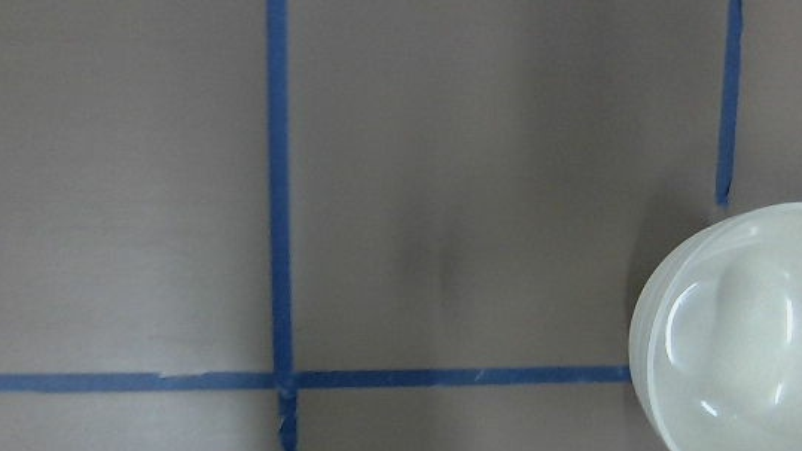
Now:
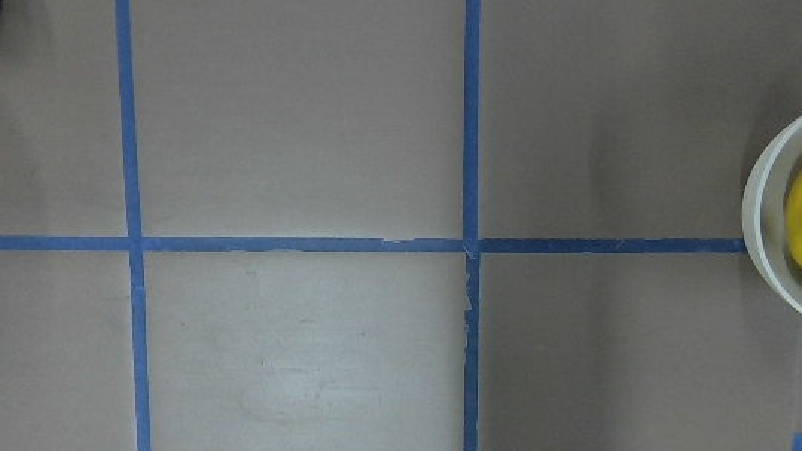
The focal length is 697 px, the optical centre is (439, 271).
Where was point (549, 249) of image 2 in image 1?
[389, 383]
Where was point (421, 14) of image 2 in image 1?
[210, 73]
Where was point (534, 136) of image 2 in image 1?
[368, 240]
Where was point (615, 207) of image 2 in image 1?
[472, 330]
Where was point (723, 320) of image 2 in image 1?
out of view
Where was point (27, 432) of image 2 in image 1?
out of view
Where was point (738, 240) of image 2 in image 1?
[623, 368]
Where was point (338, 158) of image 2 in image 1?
[93, 266]
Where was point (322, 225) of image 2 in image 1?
[72, 357]
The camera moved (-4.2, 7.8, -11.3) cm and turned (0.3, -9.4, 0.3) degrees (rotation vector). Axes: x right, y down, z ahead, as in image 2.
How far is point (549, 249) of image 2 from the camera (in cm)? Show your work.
Match in image 1: (389, 383)
Lens distortion: small
Without the rotation = (389, 383) rotated by (-0.3, 9.4, -0.3) degrees = (504, 387)
Shift in y = 387 − 249 = 138 px
Pixels from centre = 387 − 271 = 116 px
Depth = (focal length × move down − pixels from centre × move ahead) ÷ shift = (697 × 7.8 − 116 × (-11.3)) ÷ 138 = (5436.6 − (-1310.8)) ÷ 138 = 6747.4 ÷ 138 = 48.9 cm
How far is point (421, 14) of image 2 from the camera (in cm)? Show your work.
Match in image 1: (210, 73)
Lens distortion: small
Without the rotation = (210, 73) rotated by (-0.3, 9.4, -0.3) degrees = (331, 85)
Shift in x = 331 − 421 = -90 px
Pixels from centre = 331 − 439 = -108 px
Depth = (focal length × move right − pixels from centre × move ahead) ÷ shift = (697 × (-4.2) − (-108) × (-11.3)) ÷ (-90) = (-2927.4 − 1220.4) ÷ (-90) = -4147.8 ÷ (-90) = 46.1 cm
